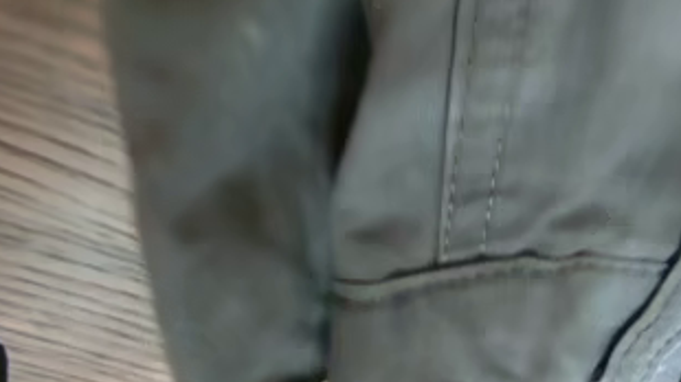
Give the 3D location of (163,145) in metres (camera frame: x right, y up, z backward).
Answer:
(-0.033, 0.009, -0.136)

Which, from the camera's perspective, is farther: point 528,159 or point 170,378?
point 170,378

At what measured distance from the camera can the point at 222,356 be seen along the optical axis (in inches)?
6.25

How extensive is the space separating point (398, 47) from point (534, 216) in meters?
0.046

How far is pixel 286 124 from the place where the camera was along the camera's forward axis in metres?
0.136

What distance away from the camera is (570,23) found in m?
0.124

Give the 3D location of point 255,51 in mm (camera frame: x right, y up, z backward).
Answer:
(-15, 25, -127)

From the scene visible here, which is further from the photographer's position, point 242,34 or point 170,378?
point 170,378

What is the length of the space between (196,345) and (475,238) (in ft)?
0.209

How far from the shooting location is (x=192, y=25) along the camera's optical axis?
124mm

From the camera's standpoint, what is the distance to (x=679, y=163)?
0.140 m

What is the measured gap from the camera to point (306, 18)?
0.415 ft

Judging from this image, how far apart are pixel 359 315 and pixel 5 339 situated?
77 mm

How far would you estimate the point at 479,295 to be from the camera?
0.495 ft

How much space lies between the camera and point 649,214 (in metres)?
0.145

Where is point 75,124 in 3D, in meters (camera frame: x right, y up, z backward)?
(-0.050, 0.013, -0.134)

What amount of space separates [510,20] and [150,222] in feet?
0.261

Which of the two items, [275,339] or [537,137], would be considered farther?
[275,339]

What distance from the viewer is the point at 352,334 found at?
6.06 inches

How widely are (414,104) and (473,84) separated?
11 mm

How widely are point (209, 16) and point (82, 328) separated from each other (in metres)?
0.076
